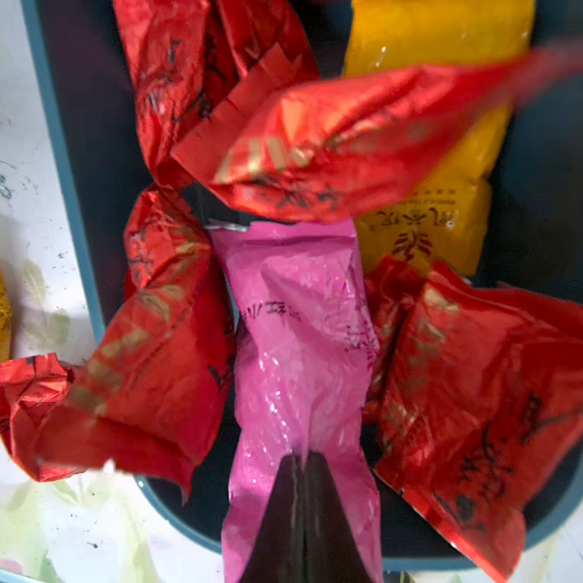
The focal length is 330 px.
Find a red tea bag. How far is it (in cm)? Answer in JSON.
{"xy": [509, 365], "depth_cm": 9.2}
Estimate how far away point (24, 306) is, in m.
0.202
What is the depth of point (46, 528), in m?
0.234
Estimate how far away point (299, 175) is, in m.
0.089
